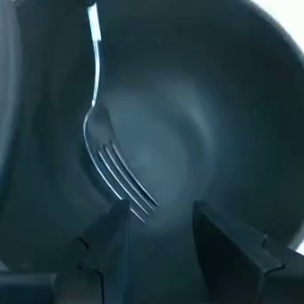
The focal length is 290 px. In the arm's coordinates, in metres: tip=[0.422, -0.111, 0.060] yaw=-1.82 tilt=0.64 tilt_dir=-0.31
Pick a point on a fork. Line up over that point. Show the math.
Fork: at (111, 165)
Going straight down, the gripper lands at: (148, 224)
Gap right in the image ~ -0.021 m
Gap up in the image ~ 0.033 m
Image right, in the arm's axes = (cos(yaw), sin(yaw)) = (cos(-1.82), sin(-1.82)) = (-0.247, -0.969)
Image up, in the arm's axes = (-sin(yaw), cos(yaw)) = (0.969, -0.247)
Move = gap right * image right + gap up * image up = -0.021 * (-0.247, -0.969) + 0.033 * (0.969, -0.247) = (0.037, 0.012) m
Goal = tip + move = (0.422, -0.111) + (0.037, 0.012) = (0.459, -0.099) m
Length of the move = sqrt(0.037**2 + 0.012**2) = 0.039 m
Lined up before the move (within 0.02 m)? 0.039 >= 0.02, so no
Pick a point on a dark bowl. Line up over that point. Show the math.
Dark bowl: at (277, 116)
Going straight down, the gripper lands at: (148, 224)
Gap right in the image ~ 0.062 m
Gap up in the image ~ 0.050 m
Image right, in the arm's axes = (cos(yaw), sin(yaw)) = (cos(-1.82), sin(-1.82)) = (-0.247, -0.969)
Image up, in the arm's axes = (-sin(yaw), cos(yaw)) = (0.969, -0.247)
Move = gap right * image right + gap up * image up = 0.062 * (-0.247, -0.969) + 0.050 * (0.969, -0.247) = (0.033, -0.072) m
Goal = tip + move = (0.422, -0.111) + (0.033, -0.072) = (0.455, -0.183) m
Length of the move = sqrt(0.033**2 + (-0.072)**2) = 0.079 m
Lined up before the move (within 0.02 m)? 0.079 >= 0.02, so no
